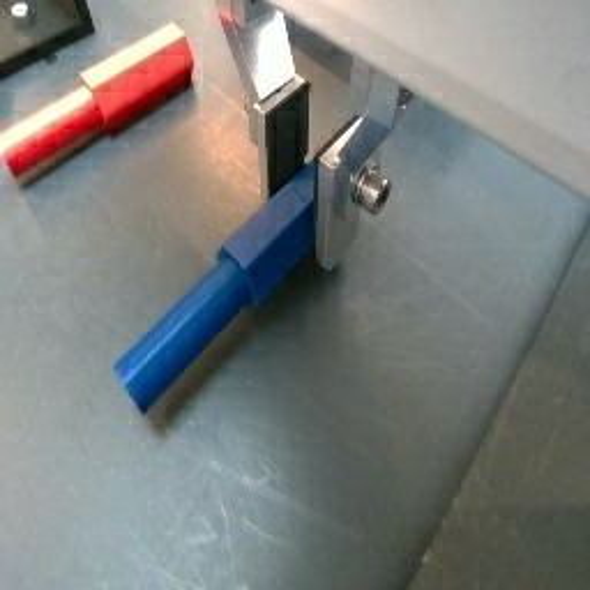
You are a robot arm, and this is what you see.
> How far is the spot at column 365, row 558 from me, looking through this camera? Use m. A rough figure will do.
Around 0.11 m.
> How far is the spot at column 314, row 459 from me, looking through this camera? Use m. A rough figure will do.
Around 0.12 m.
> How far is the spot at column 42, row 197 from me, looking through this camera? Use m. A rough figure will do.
Around 0.17 m.
